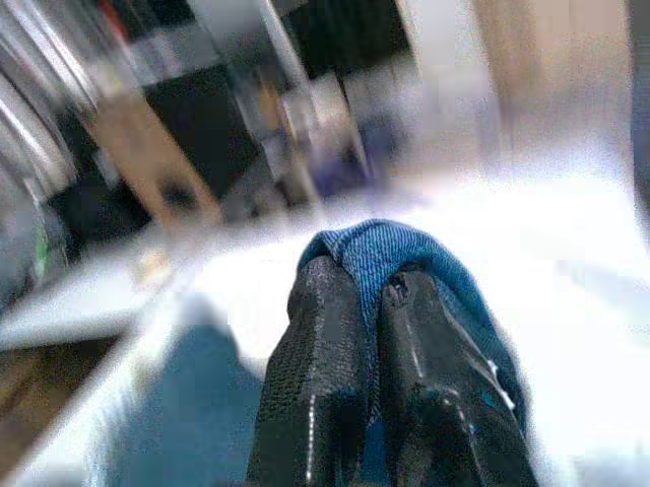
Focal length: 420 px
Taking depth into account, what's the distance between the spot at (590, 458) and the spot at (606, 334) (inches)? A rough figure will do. 4 in.
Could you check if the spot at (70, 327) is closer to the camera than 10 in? No.
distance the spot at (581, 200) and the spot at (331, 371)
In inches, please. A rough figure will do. 20 in.
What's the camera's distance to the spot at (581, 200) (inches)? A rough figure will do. 19 in.
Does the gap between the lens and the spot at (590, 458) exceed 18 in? No.
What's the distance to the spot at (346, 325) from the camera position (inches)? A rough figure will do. 3 in.
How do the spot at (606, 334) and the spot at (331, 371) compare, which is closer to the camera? The spot at (331, 371).
